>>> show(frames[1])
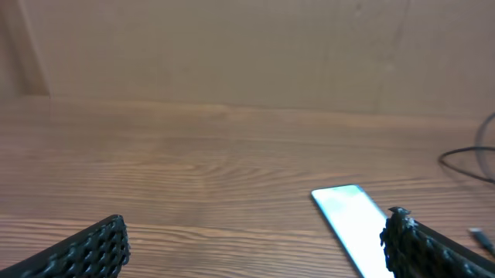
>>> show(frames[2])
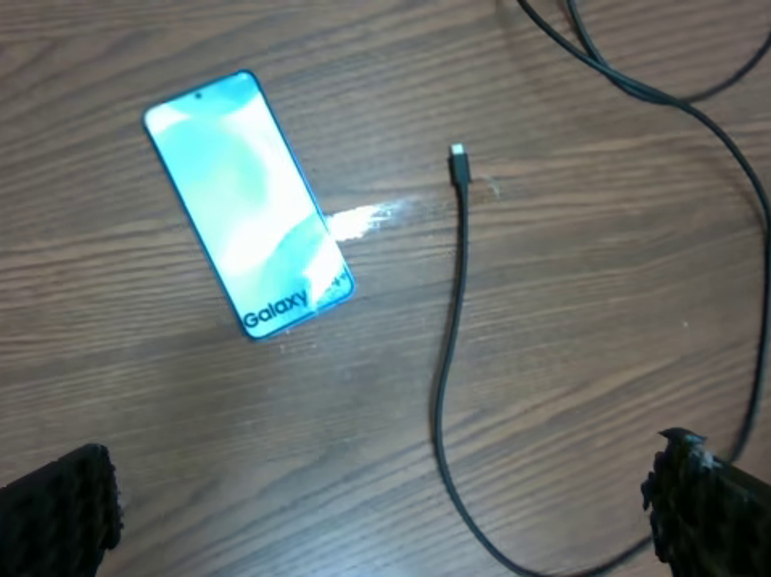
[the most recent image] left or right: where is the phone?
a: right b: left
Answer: b
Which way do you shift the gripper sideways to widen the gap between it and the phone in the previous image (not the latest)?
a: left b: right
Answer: a
